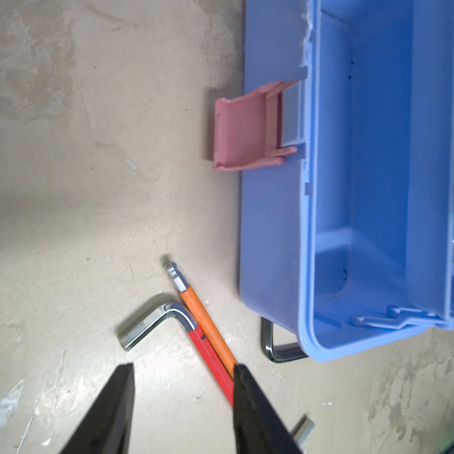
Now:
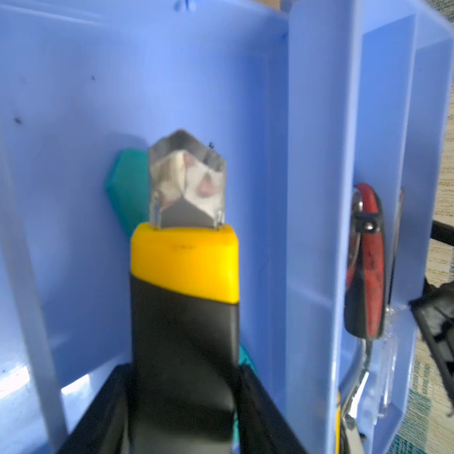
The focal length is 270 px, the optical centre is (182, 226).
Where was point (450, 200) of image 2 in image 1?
out of view
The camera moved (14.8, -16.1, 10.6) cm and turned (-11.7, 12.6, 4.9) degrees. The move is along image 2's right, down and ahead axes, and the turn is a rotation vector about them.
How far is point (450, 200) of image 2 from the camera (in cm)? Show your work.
Same point in image 1: out of view, so can't triangulate
Depth by eye ~ 40.1 cm
